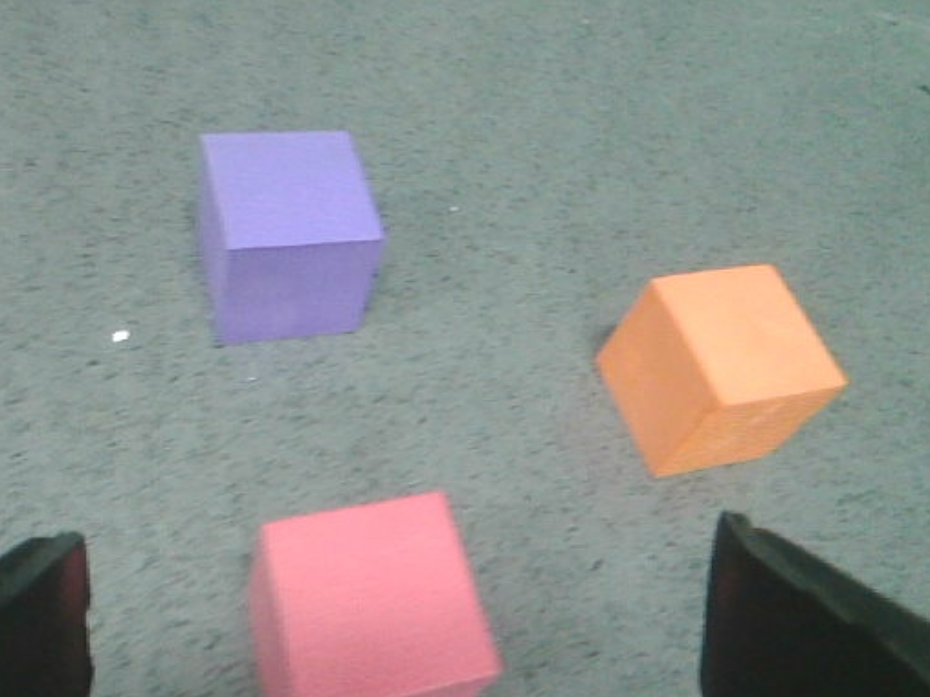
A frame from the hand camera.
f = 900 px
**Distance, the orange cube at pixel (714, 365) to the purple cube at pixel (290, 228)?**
6.6in

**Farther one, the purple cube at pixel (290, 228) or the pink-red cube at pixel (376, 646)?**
The purple cube

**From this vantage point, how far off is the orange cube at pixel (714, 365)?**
13.5in

